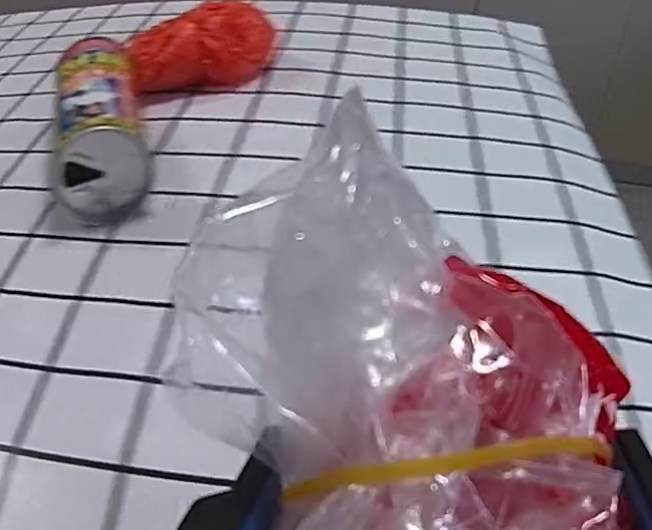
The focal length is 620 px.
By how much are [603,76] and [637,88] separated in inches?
4.76

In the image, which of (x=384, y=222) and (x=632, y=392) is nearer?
(x=384, y=222)

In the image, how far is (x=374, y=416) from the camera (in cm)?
8.1

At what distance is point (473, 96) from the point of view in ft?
1.303

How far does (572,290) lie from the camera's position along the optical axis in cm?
25.7

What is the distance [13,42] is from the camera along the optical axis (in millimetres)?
490

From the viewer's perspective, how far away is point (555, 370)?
9.2 centimetres

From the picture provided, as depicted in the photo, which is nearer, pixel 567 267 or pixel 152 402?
pixel 152 402

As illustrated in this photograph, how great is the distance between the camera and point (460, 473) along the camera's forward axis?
3.05 inches

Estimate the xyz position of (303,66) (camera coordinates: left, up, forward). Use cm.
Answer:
(1.9, 14.1, 42.5)

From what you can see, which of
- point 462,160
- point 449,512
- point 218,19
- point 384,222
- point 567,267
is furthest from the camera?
point 218,19

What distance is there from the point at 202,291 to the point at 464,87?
35.9 cm

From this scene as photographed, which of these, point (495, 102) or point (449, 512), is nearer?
point (449, 512)

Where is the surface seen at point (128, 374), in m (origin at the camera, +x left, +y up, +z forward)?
(0.076, -0.041, 0.223)

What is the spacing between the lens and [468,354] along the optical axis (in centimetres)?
8.8

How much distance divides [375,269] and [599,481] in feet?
0.156

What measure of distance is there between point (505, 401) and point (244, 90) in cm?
34.7

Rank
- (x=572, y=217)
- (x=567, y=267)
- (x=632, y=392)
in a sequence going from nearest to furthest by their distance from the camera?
(x=632, y=392), (x=567, y=267), (x=572, y=217)

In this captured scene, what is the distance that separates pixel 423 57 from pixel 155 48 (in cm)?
20.0

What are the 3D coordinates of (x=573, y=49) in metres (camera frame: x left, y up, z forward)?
(-0.674, 0.619, 1.552)

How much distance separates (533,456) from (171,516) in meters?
0.138

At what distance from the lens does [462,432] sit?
0.081 metres

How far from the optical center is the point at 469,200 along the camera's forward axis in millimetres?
307
